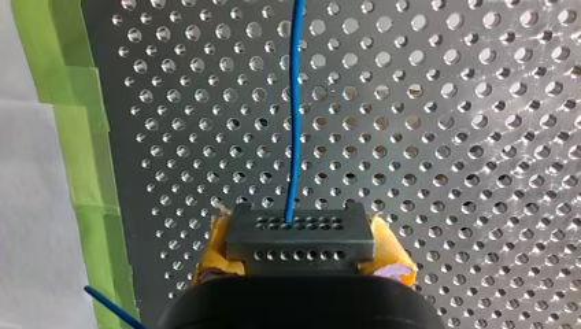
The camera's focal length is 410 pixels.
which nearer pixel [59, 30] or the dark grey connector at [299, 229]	The dark grey connector at [299, 229].
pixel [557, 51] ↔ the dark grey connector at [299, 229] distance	21.6 cm.
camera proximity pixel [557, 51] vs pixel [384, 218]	Pixel [557, 51].
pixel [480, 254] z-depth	29.8 cm.
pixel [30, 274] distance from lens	37.9 cm.
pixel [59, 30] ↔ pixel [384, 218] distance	25.7 cm.
